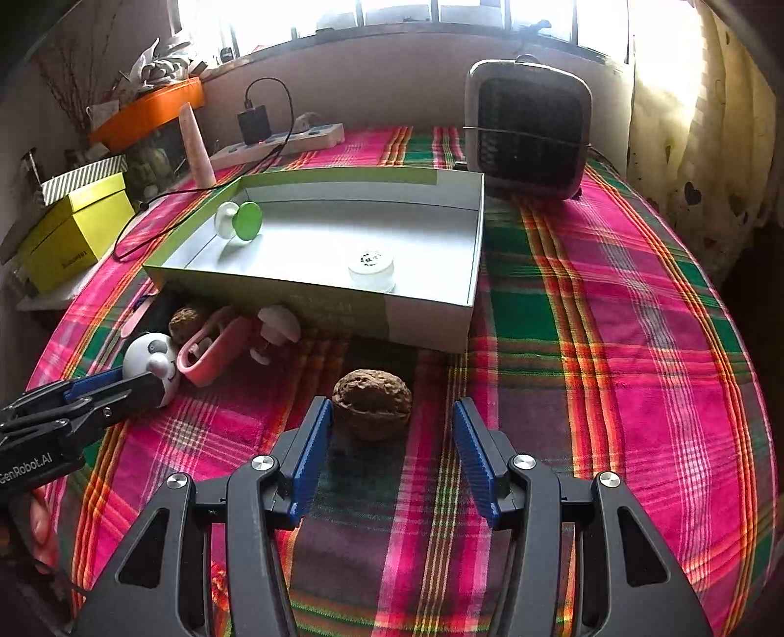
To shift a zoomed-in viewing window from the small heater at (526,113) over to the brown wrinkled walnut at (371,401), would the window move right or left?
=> Left.
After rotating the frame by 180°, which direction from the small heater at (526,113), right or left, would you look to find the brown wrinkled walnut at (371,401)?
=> Right.
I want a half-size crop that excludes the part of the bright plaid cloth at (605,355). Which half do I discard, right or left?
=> Right.
